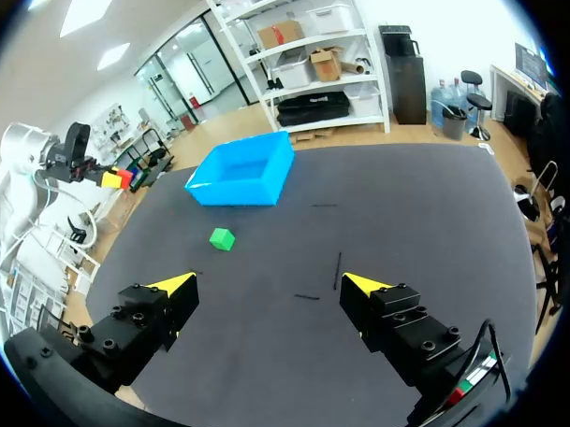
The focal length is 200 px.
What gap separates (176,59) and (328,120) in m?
3.682

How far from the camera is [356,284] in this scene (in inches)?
3.67

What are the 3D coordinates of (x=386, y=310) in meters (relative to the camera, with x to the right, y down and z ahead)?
(0.041, 0.039, 0.065)

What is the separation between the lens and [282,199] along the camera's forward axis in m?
0.395

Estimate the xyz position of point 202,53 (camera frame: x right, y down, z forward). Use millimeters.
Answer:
(-1530, -3054, 2606)

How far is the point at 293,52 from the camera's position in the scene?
1.296 metres

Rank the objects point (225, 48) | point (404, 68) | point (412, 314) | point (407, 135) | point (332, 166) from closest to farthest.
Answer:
point (412, 314)
point (332, 166)
point (404, 68)
point (407, 135)
point (225, 48)

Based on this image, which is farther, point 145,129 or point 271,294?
point 145,129

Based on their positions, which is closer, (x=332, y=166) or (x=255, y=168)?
(x=332, y=166)

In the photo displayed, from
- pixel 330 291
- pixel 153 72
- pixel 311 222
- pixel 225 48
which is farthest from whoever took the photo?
pixel 153 72

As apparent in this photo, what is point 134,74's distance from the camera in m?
2.824

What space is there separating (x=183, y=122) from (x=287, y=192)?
173.00 inches

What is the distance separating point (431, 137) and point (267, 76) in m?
2.657

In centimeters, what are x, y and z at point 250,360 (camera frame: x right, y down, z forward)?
(-4.5, 20.4, 21.5)

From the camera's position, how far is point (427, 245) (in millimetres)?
232

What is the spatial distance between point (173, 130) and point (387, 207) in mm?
4948

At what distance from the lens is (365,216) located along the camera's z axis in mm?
304

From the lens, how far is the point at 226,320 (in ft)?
0.879

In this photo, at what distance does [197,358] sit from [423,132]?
206.6 centimetres

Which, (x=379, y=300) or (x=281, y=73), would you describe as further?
(x=281, y=73)

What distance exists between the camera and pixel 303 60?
4.078 feet

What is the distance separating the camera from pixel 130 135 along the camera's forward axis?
10.389 feet

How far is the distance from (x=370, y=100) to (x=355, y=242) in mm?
1649
